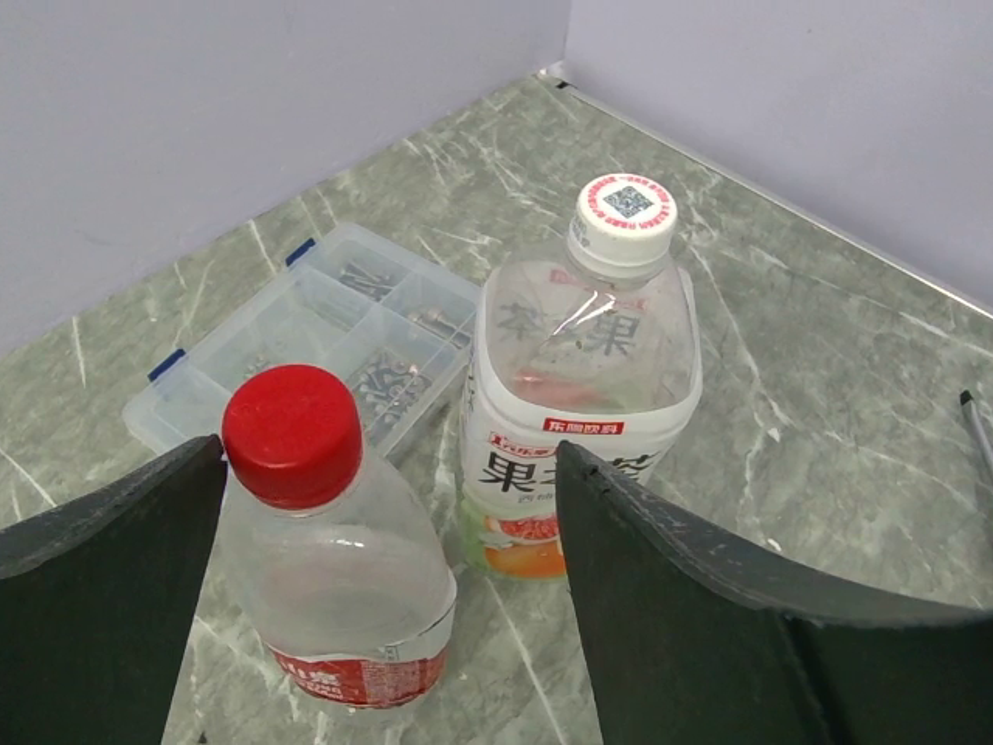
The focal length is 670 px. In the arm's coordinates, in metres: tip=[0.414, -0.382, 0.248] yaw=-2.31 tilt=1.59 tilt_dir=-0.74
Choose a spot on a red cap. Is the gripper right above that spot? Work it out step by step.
Red cap: pixel (292, 430)
Going straight down, the gripper lands at: (396, 560)
Offset right in the image: about -0.022 m
Offset up in the image: about 0.003 m
Image right, in the arm's axes = (cos(yaw), sin(yaw)) = (cos(-2.31), sin(-2.31)) = (-0.674, -0.739)
Image up, in the arm's axes = (-sin(yaw), cos(yaw)) = (0.739, -0.674)
Move = offset right * image right + offset up * image up = -0.022 * (-0.674, -0.739) + 0.003 * (0.739, -0.674) = (0.017, 0.014) m
New position = tip + move = (0.414, -0.382) + (0.017, 0.014) = (0.431, -0.368) m
Length of the move = sqrt(0.017^2 + 0.014^2) = 0.022 m
Lined up (within 0.02 m)? 0.022 >= 0.02, so no
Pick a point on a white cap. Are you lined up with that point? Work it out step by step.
White cap: pixel (621, 233)
Going straight down, the gripper lands at: (396, 560)
Offset right in the image: about 0.064 m
Offset up in the image: about 0.072 m
Image right, in the arm's axes = (cos(yaw), sin(yaw)) = (cos(-2.31), sin(-2.31)) = (-0.674, -0.739)
Image up, in the arm's axes = (-sin(yaw), cos(yaw)) = (0.739, -0.674)
Move = offset right * image right + offset up * image up = 0.064 * (-0.674, -0.739) + 0.072 * (0.739, -0.674) = (0.010, -0.096) m
New position = tip + move = (0.414, -0.382) + (0.010, -0.096) = (0.424, -0.478) m
Length of the move = sqrt(0.010^2 + (-0.096)^2) = 0.097 m
Lined up (within 0.02 m)? 0.097 >= 0.02, so no
